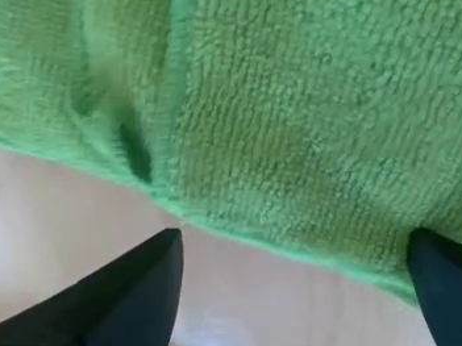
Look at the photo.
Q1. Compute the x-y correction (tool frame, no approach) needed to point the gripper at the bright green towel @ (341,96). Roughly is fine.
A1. Slide 10 mm right and 41 mm up.

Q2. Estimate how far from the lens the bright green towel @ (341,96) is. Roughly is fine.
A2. 94 mm, roughly.

